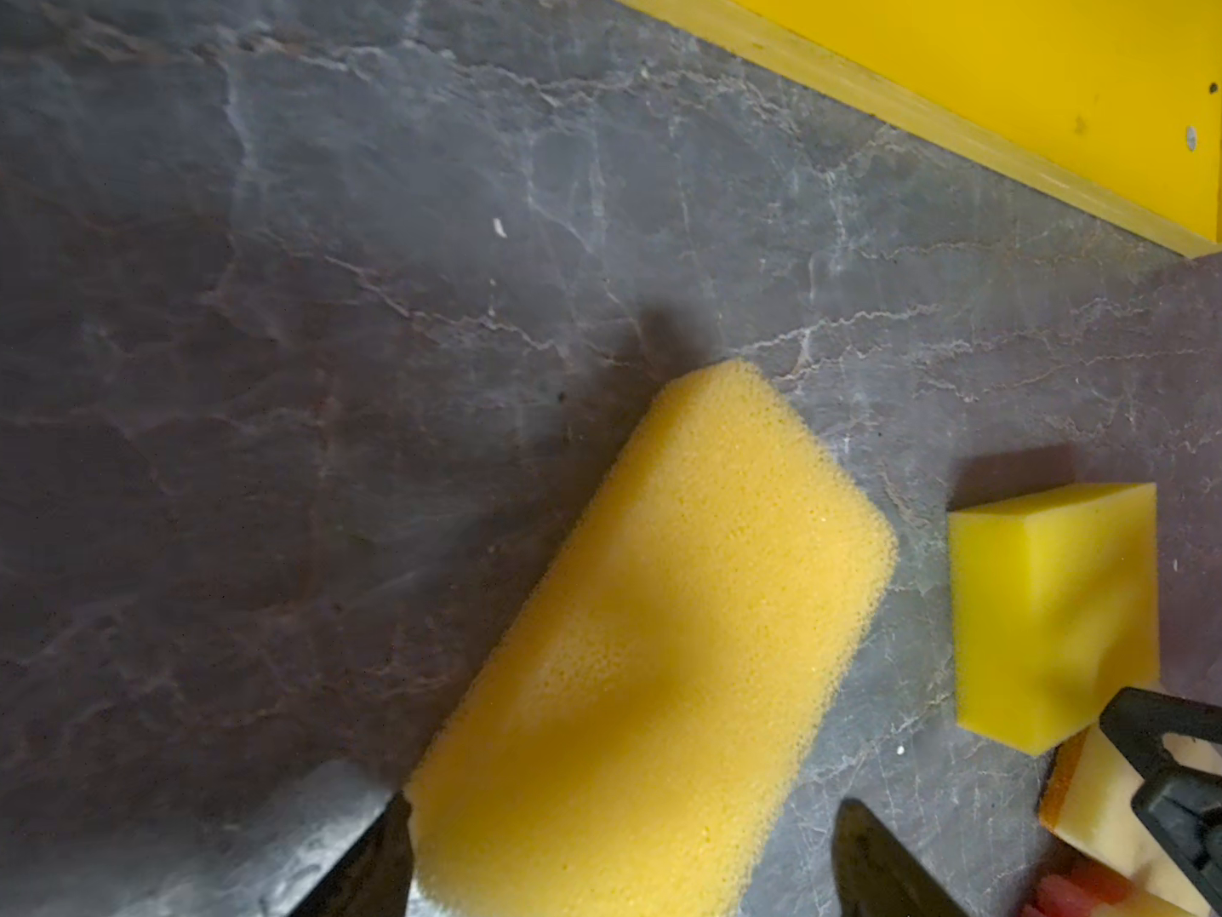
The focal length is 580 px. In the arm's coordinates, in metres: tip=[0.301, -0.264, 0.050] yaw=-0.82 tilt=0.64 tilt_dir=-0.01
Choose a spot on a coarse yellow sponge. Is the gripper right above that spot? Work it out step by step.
Coarse yellow sponge: pixel (653, 673)
Spot straight below the gripper: (583, 801)
Error right in the picture: about 0.015 m
Error up in the picture: about 0.020 m
Picture right, in the arm's axes = (cos(yaw), sin(yaw)) = (cos(-0.82), sin(-0.82)) = (0.682, -0.731)
Picture up, in the arm's axes = (-sin(yaw), cos(yaw)) = (0.731, 0.682)
Move = error right * picture right + error up * picture up = 0.015 * (0.682, -0.731) + 0.020 * (0.731, 0.682) = (0.025, 0.003) m
New position = tip + move = (0.301, -0.264) + (0.025, 0.003) = (0.326, -0.261) m
Length of the move = sqrt(0.025^2 + 0.003^2) = 0.025 m
Lined up (within 0.02 m)? 0.025 >= 0.02, so no
